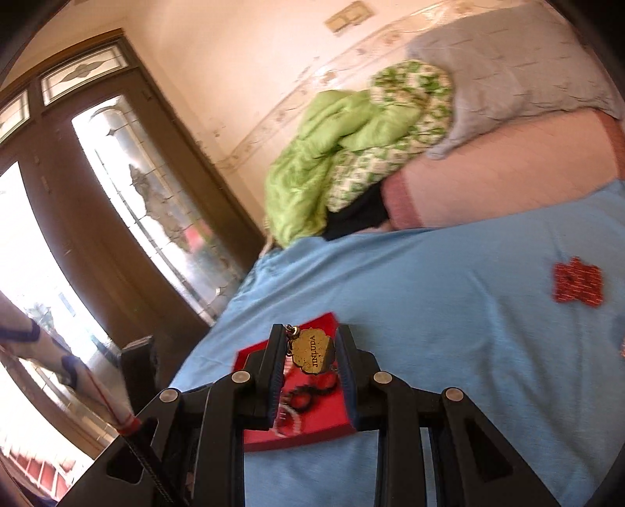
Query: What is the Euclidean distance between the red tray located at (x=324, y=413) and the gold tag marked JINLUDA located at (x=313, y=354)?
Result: About 0.248 meters apart.
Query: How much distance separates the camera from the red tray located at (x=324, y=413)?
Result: Roughly 0.298 meters.
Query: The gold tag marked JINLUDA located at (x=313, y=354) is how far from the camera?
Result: It's roughly 0.115 meters from the lens.
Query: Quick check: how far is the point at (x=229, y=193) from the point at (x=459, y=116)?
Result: Roughly 1.198 meters in a straight line.
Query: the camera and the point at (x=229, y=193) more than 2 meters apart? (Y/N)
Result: N
